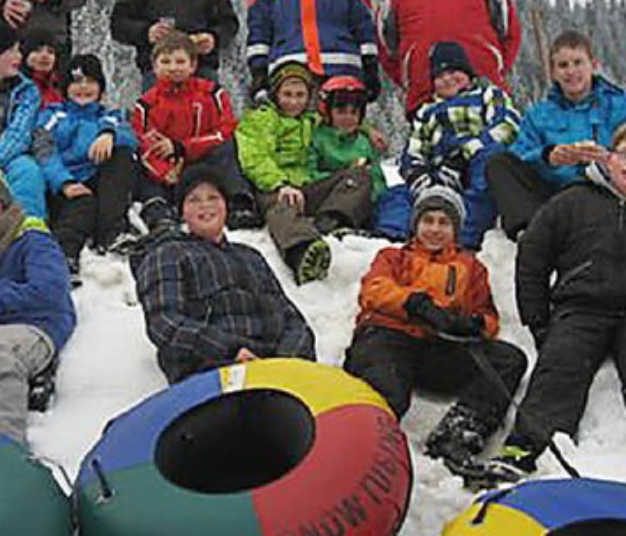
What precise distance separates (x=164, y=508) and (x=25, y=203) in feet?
10.5

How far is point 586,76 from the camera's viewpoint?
5.80m

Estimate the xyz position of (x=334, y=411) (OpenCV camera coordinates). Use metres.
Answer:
(0.07, 0.47, 3.45)

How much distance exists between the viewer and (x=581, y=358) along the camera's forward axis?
4423 mm

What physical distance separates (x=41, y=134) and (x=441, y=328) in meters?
2.95

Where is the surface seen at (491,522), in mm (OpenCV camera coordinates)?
(501, 717, 3002)

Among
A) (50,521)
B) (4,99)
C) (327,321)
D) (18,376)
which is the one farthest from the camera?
(4,99)

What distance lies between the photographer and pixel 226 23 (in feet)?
24.7

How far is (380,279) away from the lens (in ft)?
16.1

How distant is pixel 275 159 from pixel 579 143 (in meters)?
1.91

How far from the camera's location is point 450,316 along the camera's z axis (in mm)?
4568

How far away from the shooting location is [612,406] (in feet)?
14.5

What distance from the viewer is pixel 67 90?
6.65 m

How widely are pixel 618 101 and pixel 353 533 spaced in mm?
3527

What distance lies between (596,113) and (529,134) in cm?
36

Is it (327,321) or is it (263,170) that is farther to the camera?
(263,170)

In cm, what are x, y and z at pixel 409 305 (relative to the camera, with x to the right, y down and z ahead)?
(42, 16, 461)

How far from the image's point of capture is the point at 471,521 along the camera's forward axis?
10.0ft

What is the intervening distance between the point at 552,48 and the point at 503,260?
1231mm

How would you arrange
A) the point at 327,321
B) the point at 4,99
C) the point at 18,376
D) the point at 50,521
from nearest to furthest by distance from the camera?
the point at 50,521
the point at 18,376
the point at 327,321
the point at 4,99

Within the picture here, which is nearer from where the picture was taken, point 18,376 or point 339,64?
point 18,376

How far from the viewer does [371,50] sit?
7240mm

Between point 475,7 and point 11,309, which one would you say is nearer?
point 11,309
